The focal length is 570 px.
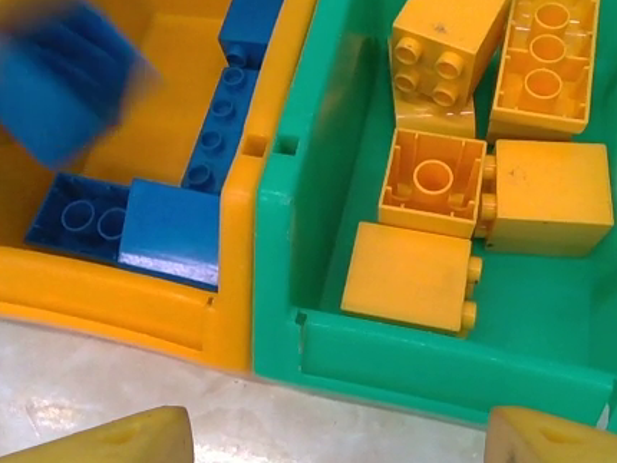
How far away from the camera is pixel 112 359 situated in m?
0.226

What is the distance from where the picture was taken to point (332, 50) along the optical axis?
0.169m

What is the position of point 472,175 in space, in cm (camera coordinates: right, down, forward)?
(5.5, -1.9, 18.7)

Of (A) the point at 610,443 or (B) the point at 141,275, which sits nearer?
(A) the point at 610,443

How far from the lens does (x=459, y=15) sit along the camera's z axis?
0.194m

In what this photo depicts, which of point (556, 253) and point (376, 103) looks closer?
point (556, 253)

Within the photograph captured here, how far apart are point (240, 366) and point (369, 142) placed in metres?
0.112

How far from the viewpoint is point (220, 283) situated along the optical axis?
0.560 feet

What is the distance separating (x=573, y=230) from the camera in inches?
7.46

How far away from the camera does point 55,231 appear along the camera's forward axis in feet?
0.734

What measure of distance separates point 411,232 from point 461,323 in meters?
0.034

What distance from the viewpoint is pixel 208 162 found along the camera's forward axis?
0.747 ft

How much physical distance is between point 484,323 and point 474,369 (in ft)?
0.161

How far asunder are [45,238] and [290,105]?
0.392 feet

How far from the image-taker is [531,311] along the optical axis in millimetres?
206

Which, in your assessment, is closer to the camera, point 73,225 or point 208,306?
point 208,306

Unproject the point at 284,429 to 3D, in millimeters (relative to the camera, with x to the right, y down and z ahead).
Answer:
(-8, 71, 205)
